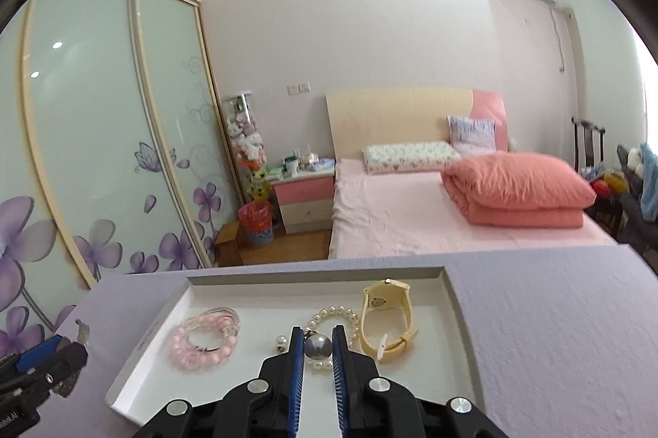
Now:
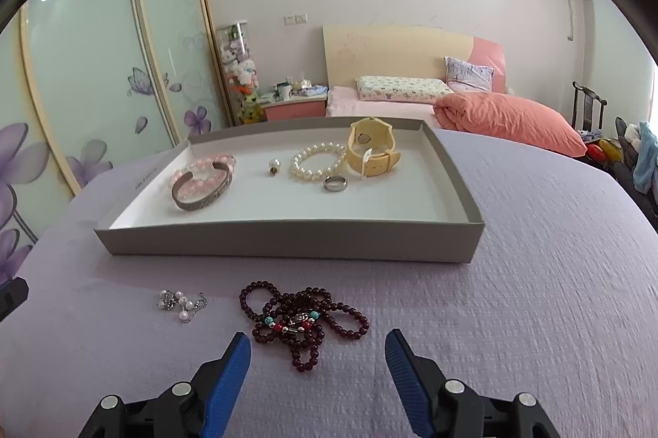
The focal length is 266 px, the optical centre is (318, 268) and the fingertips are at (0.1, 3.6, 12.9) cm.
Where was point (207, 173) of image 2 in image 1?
[210, 333]
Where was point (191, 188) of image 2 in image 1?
[194, 360]
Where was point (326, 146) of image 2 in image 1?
[337, 310]
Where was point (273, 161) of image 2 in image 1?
[279, 338]
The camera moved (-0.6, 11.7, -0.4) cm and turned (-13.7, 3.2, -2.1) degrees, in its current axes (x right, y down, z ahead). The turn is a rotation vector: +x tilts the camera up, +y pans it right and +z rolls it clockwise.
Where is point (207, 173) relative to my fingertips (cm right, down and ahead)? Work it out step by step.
In image 1: (210, 333)
Lens distortion: too large to triangulate
Depth: about 27.5 cm
Right of the camera: about -12.8 cm
Down from the camera: about -11.0 cm
From the fingertips = (right, down, depth) - fingertips = (-12.8, -11.0, 27.5) - (0.1, 3.6, 12.9) = (-12.9, -14.6, 14.6) cm
Between the fingers? no
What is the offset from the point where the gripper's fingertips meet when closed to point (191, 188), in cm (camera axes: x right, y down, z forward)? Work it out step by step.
In image 1: (194, 360)
Lens distortion: too large to triangulate
Depth: about 25.4 cm
Right of the camera: about -13.7 cm
Down from the camera: about -8.6 cm
From the fingertips = (right, down, depth) - fingertips = (-13.7, -8.6, 25.4) - (0.1, 3.6, 12.9) = (-13.8, -12.2, 12.5) cm
Between the fingers? no
